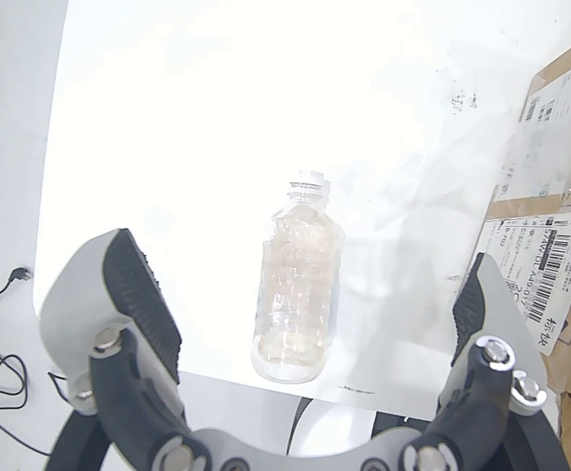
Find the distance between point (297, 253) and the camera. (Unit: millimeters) That's 249 mm.
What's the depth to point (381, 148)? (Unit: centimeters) Point (381, 148) sits about 31.3 cm away.
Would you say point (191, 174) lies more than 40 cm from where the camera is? no
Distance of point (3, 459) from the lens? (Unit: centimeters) 109.6 cm, roughly.
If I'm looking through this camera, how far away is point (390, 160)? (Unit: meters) Depth: 0.312 m.
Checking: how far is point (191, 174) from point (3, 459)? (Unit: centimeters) It comes to 141.5 cm.
